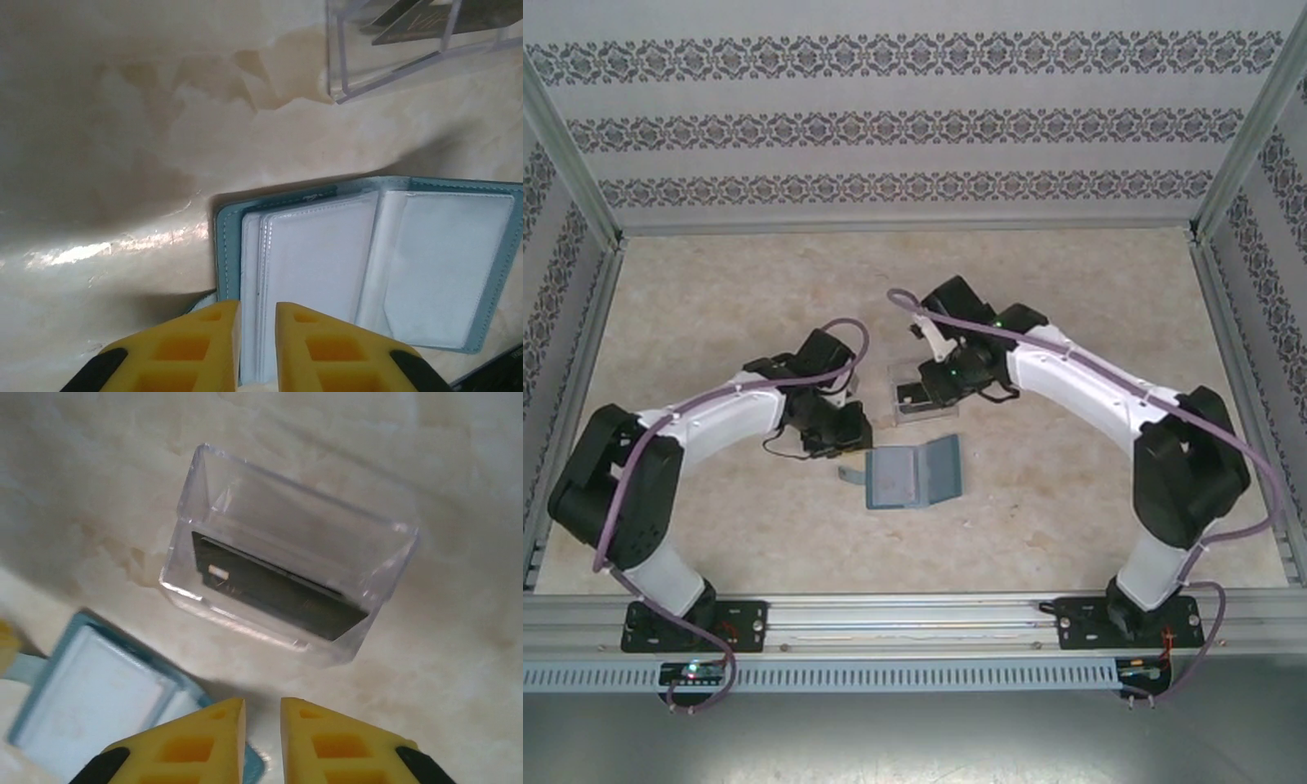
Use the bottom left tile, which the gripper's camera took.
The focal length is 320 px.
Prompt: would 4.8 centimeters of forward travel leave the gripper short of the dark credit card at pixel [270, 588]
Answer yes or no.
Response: yes

